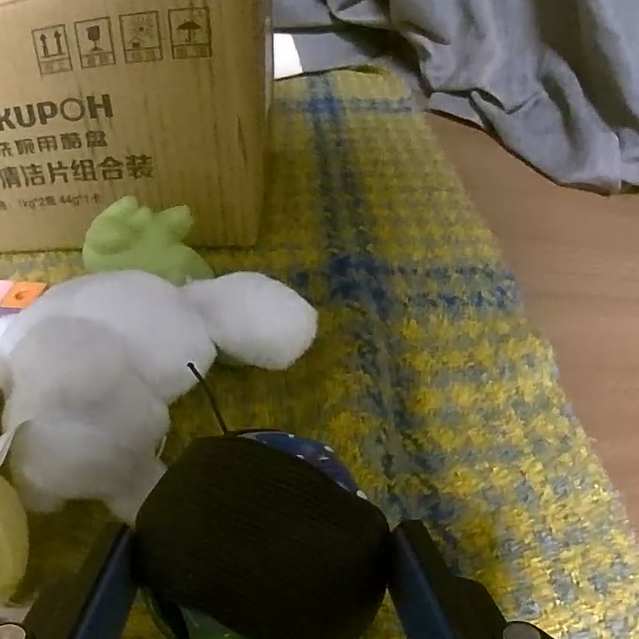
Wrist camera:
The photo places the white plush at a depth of 15 cm.
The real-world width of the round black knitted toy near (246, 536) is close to 4 cm.
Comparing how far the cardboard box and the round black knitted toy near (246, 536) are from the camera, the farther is the cardboard box.
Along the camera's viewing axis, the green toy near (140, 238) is 22 cm out.
